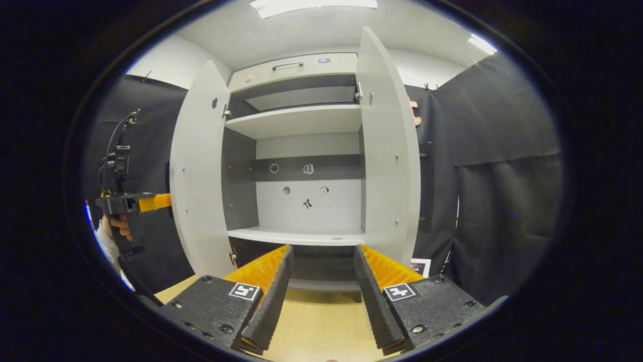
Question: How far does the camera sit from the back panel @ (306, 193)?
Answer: 75.9 cm

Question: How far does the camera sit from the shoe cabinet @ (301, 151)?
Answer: 74.4 cm

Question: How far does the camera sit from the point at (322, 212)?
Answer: 75.4 cm

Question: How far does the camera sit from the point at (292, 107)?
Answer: 67.6 cm

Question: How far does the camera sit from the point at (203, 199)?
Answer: 41.8 cm

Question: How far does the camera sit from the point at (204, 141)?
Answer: 41.0 cm

